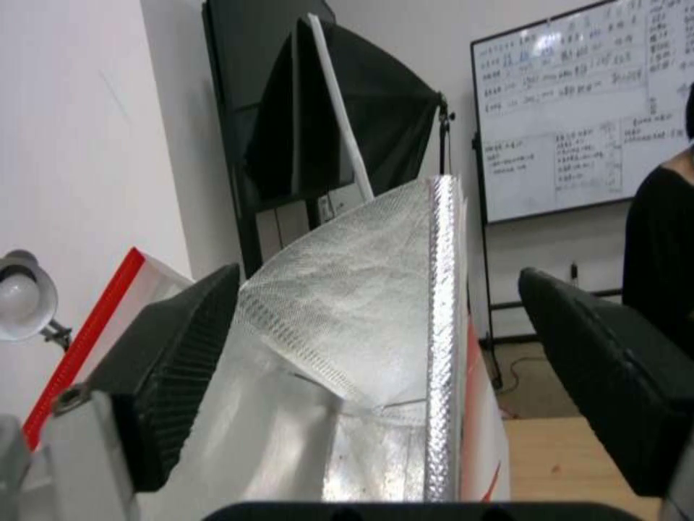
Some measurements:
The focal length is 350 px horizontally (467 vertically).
I need the actual distance from the point at (508,93) to the point at (674,128), not the on-screen one. Answer: approximately 0.90 metres
Which has the larger depth value, the point at (111,90) or the point at (401,119)? Answer: the point at (401,119)
When you look at this photo, can you tell me which of the two, the point at (515,241) or the point at (337,161), is positioned farther away from the camera that took it? Answer: the point at (515,241)
Estimate, in the real 3D scene, the distance from the point at (515,241) to the point at (36,100). Answer: approximately 2.60 metres
Which is nearer to the camera, would you say: the point at (674,128) or the point at (36,100)? Answer: the point at (36,100)
What depth would a depth sensor at the camera report for the point at (508,93)? Answer: approximately 2.12 metres
